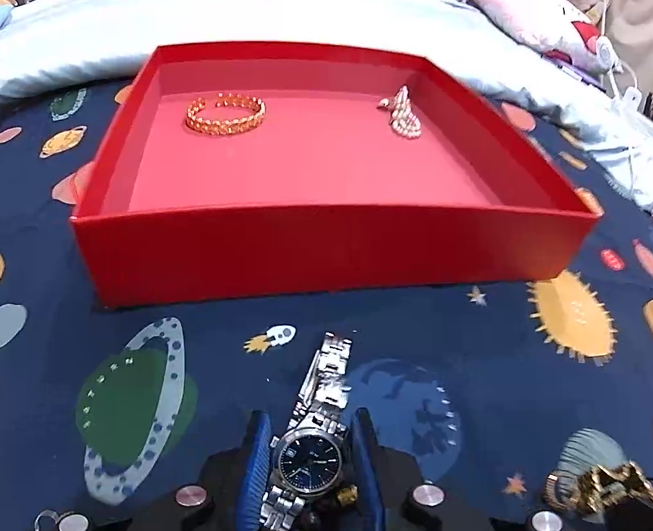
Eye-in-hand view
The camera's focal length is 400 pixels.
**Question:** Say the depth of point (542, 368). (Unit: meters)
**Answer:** 0.168 meters

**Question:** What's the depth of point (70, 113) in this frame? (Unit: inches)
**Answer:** 11.1 inches

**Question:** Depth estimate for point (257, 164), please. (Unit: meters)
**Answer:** 0.240 meters

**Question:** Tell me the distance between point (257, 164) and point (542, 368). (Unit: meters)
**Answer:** 0.199 meters

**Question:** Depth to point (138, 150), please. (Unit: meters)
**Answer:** 0.220 meters

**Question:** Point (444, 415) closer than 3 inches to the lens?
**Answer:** nope

